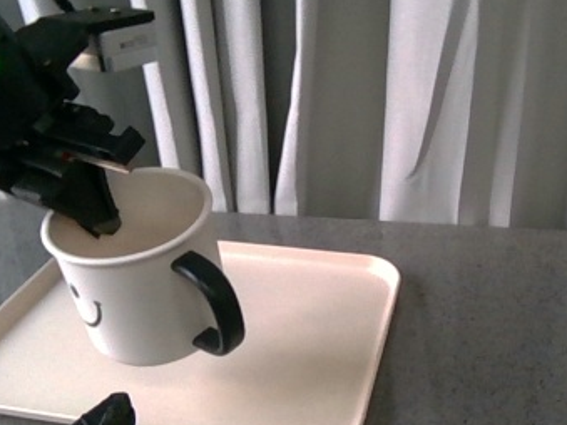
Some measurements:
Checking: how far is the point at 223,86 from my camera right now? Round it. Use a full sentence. The point at 223,86 lies at roughly 62 cm from the camera.
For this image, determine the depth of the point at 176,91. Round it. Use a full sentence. Seen from the camera, the point at 176,91 lies at a depth of 63 cm.
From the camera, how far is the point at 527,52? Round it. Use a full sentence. The estimated depth of the point at 527,52 from the camera is 53 cm.
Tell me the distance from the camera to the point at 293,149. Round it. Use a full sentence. The point at 293,149 lies at roughly 63 cm from the camera.
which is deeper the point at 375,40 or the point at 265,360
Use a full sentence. Seen from the camera, of the point at 375,40 and the point at 265,360 the further one is the point at 375,40.
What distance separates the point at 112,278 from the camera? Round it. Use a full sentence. In camera coordinates, the point at 112,278 has a depth of 36 cm.
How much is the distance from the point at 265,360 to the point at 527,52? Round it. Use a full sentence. The point at 265,360 and the point at 527,52 sit about 32 cm from each other.
